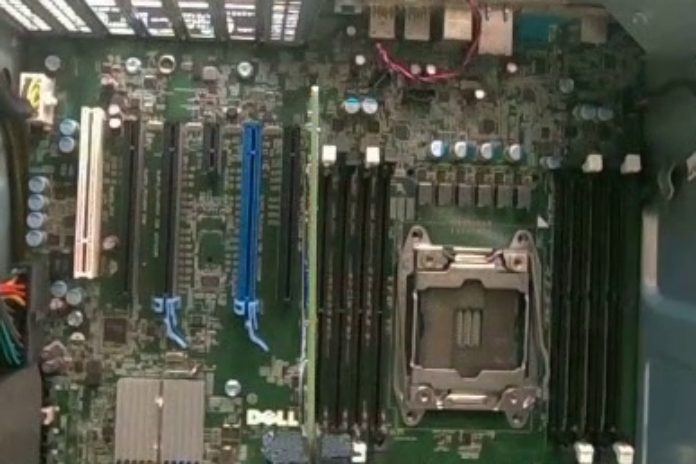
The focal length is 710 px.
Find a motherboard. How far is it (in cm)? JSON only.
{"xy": [365, 240], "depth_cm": 36.6}
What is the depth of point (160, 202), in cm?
36.4
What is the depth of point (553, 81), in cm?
37.4
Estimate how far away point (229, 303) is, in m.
0.37
